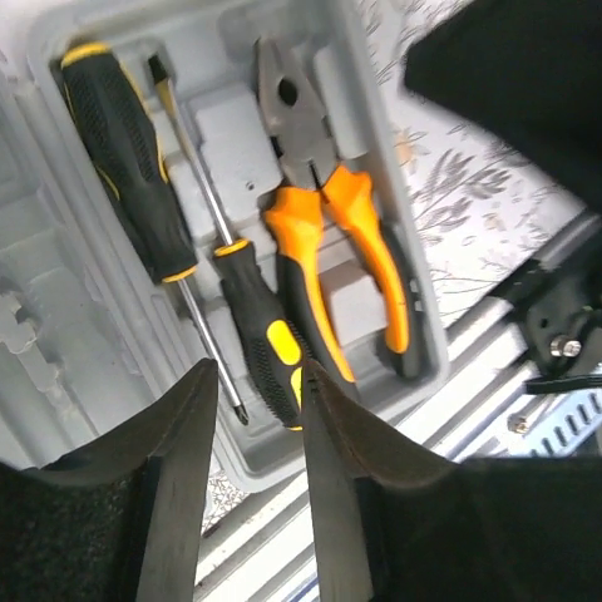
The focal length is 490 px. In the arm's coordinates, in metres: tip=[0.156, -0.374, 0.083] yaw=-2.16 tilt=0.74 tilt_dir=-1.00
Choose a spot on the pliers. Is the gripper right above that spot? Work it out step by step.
Pliers: at (320, 181)
Spot straight below the gripper: (210, 324)
Error right in the picture ≈ 0.045 m
Error up in the picture ≈ 0.058 m
Picture right, in the arm's axes = (cos(yaw), sin(yaw)) = (cos(-2.16), sin(-2.16)) = (-0.556, -0.831)
Picture up, in the arm's axes = (-sin(yaw), cos(yaw)) = (0.831, -0.556)
Move = error right * picture right + error up * picture up = 0.045 * (-0.556, -0.831) + 0.058 * (0.831, -0.556) = (0.023, -0.070) m
Goal = tip + move = (0.156, -0.374) + (0.023, -0.070) = (0.179, -0.444) m
Distance to move = sqrt(0.023^2 + (-0.070)^2) = 0.074 m
Lined up (within 0.02 m)? 0.074 >= 0.02, so no
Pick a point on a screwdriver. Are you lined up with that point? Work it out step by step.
Screwdriver: at (108, 109)
Spot straight below the gripper: (210, 324)
Error right in the picture ≈ -0.036 m
Error up in the picture ≈ 0.081 m
Picture right, in the arm's axes = (cos(yaw), sin(yaw)) = (cos(-2.16), sin(-2.16)) = (-0.556, -0.831)
Picture up, in the arm's axes = (-sin(yaw), cos(yaw)) = (0.831, -0.556)
Move = error right * picture right + error up * picture up = -0.036 * (-0.556, -0.831) + 0.081 * (0.831, -0.556) = (0.087, -0.015) m
Goal = tip + move = (0.156, -0.374) + (0.087, -0.015) = (0.243, -0.389) m
Distance to move = sqrt(0.087^2 + (-0.015)^2) = 0.088 m
Lined up (within 0.02 m)? 0.088 >= 0.02, so no
